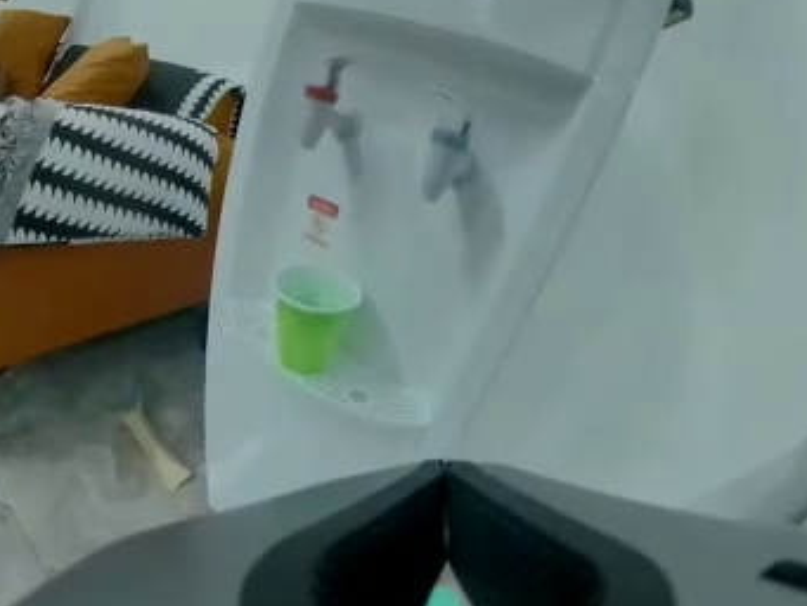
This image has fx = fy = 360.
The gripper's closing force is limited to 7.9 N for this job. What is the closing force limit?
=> The closing force limit is 7.9 N.
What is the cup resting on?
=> The water dispenser's drip tray.
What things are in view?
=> A white water dispenser with two taps, a green cup, an orange sofa, cushions, a patterned black-and-white fabric and a pale object on the floor are in view.
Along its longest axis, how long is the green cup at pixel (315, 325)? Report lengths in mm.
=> 90 millimetres
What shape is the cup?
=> The cup is round and tapered, wider at the top than at the base.
